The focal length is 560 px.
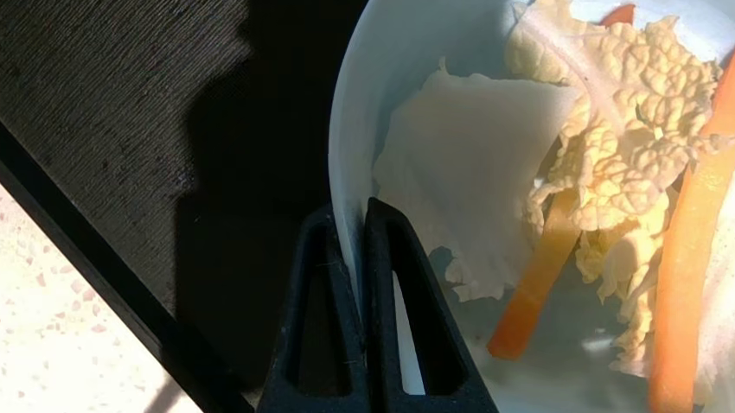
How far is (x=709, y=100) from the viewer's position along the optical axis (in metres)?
0.14

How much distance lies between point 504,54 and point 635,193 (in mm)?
44

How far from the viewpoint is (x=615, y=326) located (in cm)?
14.1

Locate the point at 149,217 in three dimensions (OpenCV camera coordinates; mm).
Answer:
(-64, 3, 161)

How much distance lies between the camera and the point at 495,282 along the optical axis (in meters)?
0.14

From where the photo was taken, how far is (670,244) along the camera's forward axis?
12.9 cm

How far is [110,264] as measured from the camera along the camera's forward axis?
0.15 m

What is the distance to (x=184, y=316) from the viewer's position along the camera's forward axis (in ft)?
0.53

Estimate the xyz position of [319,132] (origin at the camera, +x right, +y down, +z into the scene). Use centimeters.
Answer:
(-1.3, -2.0, 15.5)

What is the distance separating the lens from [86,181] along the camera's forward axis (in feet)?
0.53

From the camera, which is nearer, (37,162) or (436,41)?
(436,41)

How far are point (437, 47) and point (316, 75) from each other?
34 mm

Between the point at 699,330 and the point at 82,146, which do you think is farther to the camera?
the point at 82,146

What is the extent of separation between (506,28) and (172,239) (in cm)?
10.5

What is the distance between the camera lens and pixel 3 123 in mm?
157

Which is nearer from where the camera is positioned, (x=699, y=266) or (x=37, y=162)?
(x=699, y=266)

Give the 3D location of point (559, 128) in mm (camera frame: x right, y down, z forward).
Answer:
(43, -17, 135)

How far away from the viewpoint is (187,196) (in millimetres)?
159

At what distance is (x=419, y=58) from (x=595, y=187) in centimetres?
4.9

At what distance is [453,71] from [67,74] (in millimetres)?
108

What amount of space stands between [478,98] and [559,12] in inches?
1.10
